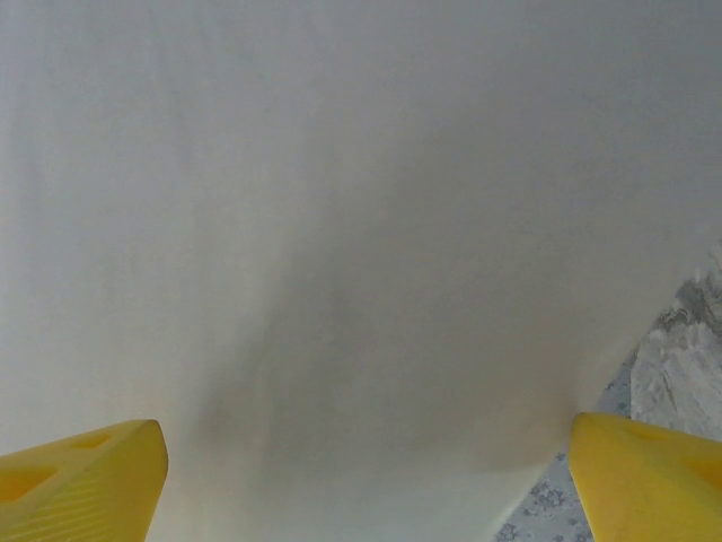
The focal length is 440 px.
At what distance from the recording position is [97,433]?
84mm

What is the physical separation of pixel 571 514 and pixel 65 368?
28.38 inches

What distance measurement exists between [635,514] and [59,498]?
0.091m

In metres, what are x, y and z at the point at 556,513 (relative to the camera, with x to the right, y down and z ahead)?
(0.286, 0.356, 0.642)

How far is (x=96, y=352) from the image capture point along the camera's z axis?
5.14 inches

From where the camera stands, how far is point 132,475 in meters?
0.083

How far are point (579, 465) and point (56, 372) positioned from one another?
0.468ft

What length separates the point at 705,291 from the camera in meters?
0.427

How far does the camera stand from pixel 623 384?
62.8 cm

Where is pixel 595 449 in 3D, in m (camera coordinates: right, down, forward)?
(0.045, 0.035, 0.085)

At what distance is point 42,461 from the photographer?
0.073 m

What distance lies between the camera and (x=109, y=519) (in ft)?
0.247

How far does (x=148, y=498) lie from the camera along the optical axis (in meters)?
0.088

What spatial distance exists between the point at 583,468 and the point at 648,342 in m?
0.560

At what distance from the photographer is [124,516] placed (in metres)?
0.080

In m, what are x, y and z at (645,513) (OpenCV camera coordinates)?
(0.046, 0.039, 0.070)
